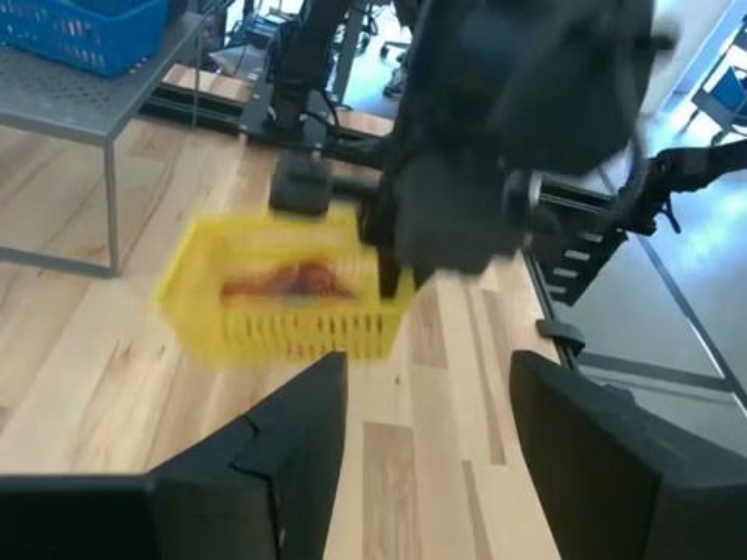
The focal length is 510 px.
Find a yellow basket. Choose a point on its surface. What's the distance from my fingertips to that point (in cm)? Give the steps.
Where the fingertips would meet: at (436, 372), depth: about 11.0 cm
Yellow basket: at (232, 327), depth: about 28.9 cm
Ahead = object depth - fingertip depth = 28.9 - 11.0 = 17.9 cm
Right of the fingertips: about -10.0 cm
Down from the fingertips: about 0.6 cm
Total distance = sqrt(ahead^2 + right^2 + down^2) = sqrt(17.9^2 + (-10.0)^2 + 0.6^2) = 20.5 cm
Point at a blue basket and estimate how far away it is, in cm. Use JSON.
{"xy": [97, 36], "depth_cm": 41.4}
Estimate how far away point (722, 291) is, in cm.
260.6
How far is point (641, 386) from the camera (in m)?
1.903
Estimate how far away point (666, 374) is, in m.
1.997
